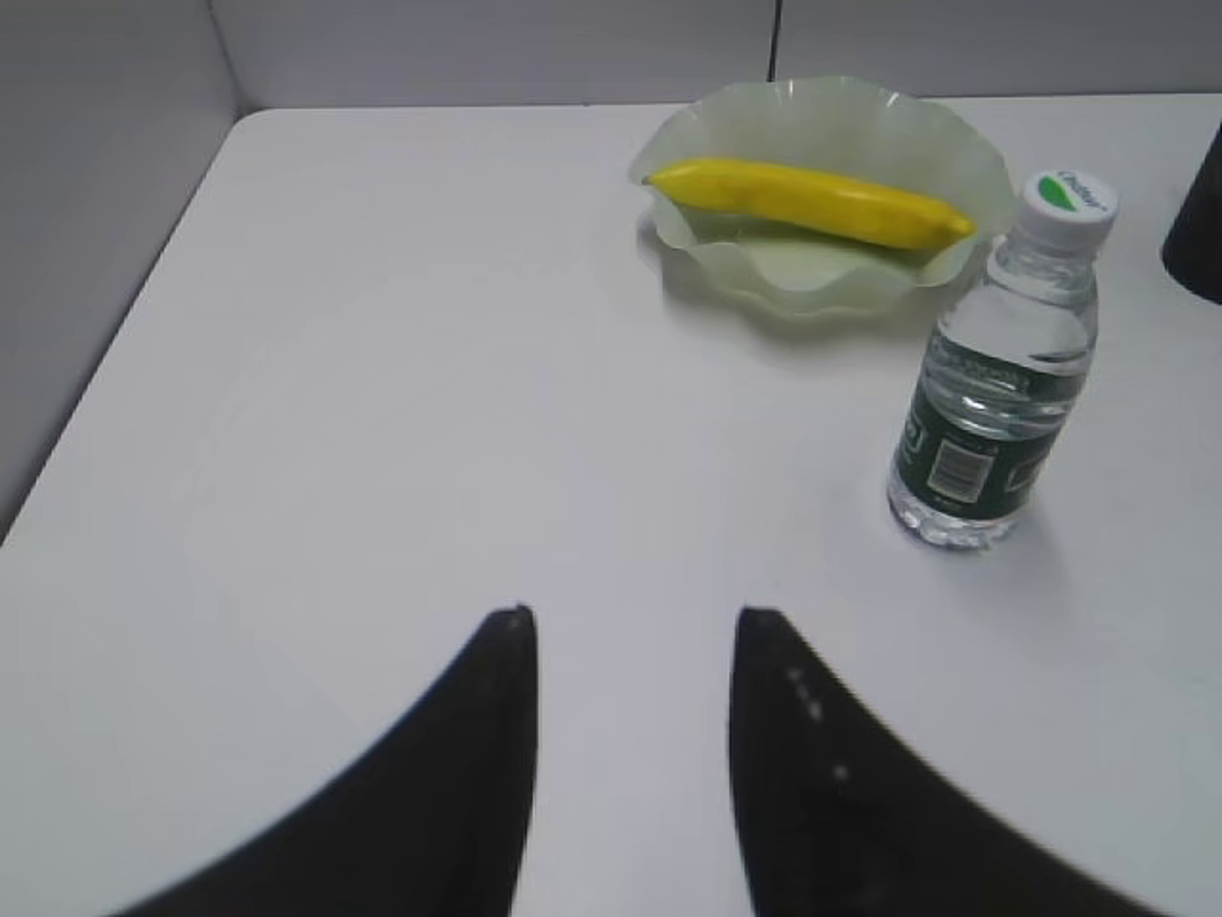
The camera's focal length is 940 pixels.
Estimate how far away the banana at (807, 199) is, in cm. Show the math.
Real span ≈ 18.3 cm
Edge pixels: (660, 170), (972, 232)
Span in pixels = √((972 − 660)² + (232 − 170)²) = 318 px
Distance from the camera = focal length × real span / span in pixels = 940 × 18.3 / 318 = 54.1 cm
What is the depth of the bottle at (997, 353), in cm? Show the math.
Real span ≈ 5.6 cm
Edge pixels: (938, 324), (1077, 392)
Span in pixels = √((1077 − 938)² + (392 − 324)²) = 155 px
Distance from the camera = focal length × real span / span in pixels = 940 × 5.6 / 155 = 34.0 cm
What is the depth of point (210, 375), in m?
0.515
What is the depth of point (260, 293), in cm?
56.3
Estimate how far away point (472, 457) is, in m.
0.470
